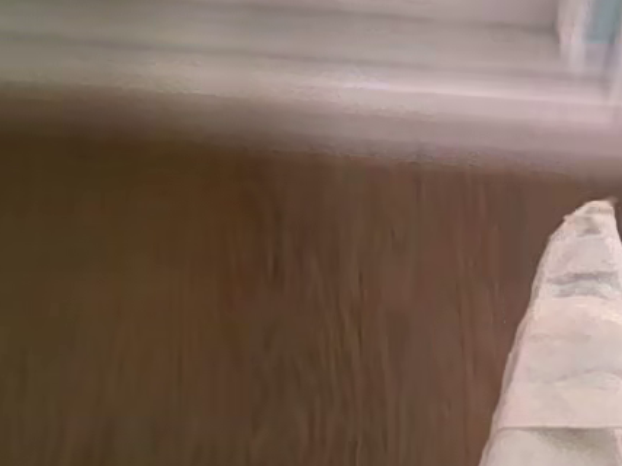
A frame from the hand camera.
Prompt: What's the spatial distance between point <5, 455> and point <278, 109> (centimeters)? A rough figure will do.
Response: 33

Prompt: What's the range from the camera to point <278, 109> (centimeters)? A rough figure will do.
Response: 77

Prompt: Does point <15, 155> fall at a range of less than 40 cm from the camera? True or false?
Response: False

